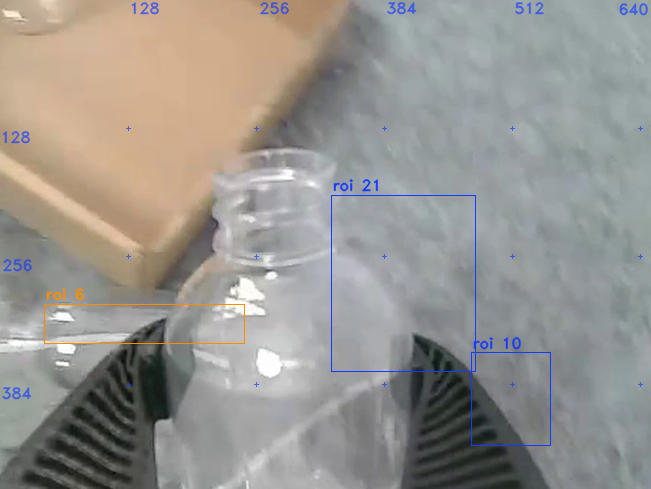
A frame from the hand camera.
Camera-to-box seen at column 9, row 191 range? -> 23.1 cm
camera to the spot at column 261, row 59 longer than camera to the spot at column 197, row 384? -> yes
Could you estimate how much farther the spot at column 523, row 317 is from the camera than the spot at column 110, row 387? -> 18.0 cm
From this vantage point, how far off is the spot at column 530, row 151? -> 33.0 cm
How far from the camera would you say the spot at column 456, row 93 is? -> 33.5 cm
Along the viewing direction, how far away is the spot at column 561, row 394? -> 28.3 cm
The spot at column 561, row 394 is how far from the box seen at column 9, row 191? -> 23.9 cm
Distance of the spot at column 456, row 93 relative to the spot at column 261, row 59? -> 10.2 cm
